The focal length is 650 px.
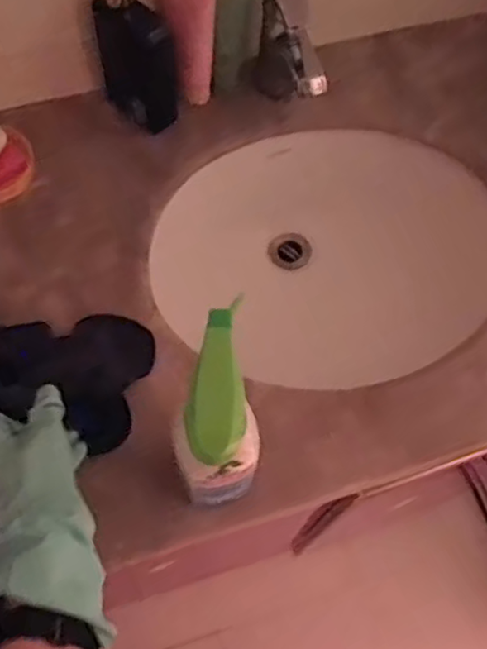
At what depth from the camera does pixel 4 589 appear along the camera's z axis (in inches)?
15.77

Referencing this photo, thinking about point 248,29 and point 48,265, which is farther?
point 248,29

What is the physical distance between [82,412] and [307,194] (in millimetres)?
462

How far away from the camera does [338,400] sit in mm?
643

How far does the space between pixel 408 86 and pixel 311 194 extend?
0.185 meters

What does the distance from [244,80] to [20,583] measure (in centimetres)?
65.5

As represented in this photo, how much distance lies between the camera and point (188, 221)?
929 millimetres

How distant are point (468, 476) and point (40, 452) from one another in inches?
45.87

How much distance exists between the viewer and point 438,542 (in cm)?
135.8

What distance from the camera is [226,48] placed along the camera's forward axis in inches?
31.16

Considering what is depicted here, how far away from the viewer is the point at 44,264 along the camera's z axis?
70.1 centimetres

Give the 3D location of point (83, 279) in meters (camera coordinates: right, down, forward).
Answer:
(-0.172, -0.048, 0.695)

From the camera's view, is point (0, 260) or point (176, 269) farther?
point (176, 269)

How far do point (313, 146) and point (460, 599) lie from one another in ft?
3.314

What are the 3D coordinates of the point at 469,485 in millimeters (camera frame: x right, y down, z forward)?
(490, 350, 1410)

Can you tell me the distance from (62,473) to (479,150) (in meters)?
0.642

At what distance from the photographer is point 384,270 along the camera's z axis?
3.122 ft

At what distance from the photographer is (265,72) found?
0.836 m

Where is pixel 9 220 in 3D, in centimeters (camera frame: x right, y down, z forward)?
(-26.0, -11.6, 72.0)

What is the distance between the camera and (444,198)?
0.864 meters

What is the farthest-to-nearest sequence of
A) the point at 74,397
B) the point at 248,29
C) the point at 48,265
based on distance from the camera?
the point at 248,29
the point at 48,265
the point at 74,397

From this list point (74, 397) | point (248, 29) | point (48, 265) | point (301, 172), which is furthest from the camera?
point (301, 172)
